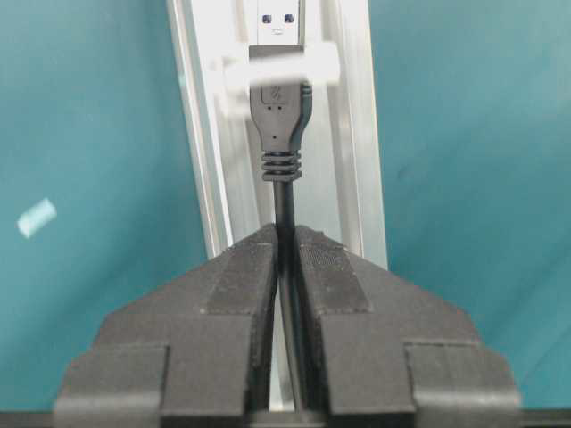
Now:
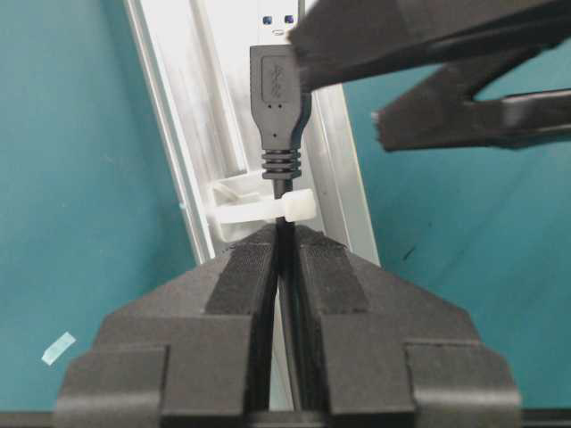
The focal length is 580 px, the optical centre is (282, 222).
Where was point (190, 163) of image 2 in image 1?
[200, 31]
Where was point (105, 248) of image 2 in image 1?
[96, 119]
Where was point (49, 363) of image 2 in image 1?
[24, 232]
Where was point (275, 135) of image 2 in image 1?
moved
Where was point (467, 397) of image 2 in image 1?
on the gripper
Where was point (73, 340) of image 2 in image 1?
[52, 212]
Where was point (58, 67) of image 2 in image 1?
out of view
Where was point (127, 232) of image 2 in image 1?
[120, 105]
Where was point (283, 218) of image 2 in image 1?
moved
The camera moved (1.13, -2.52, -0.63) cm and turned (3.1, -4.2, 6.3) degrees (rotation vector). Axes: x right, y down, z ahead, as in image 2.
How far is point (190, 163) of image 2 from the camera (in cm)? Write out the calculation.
Match in image 1: (200, 31)
Lens distortion: small
Without the rotation = (200, 31) rotated by (-3.1, 4.2, -6.3) degrees = (226, 74)
Shift in y = 74 - 163 = -89 px
Pixels from centre = 74 - 222 = -148 px
Depth = (focal length * move down - pixels from centre * move ahead) / shift = (580 * (-2.52) - (-148) * (-0.63)) / (-89) = (-1461.6 - 93.24) / (-89) = -1554.84 / (-89) = 17.5 cm
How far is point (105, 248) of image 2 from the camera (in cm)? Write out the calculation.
Match in image 1: (96, 119)
Lens distortion: small
Without the rotation = (96, 119) rotated by (-3.1, 4.2, -6.3) degrees = (135, 171)
Shift in y = 171 - 248 = -77 px
Pixels from centre = 171 - 222 = -51 px
Depth = (focal length * move down - pixels from centre * move ahead) / shift = (580 * (-2.52) - (-51) * (-0.63)) / (-77) = (-1461.6 - 32.13) / (-77) = -1493.73 / (-77) = 19.4 cm
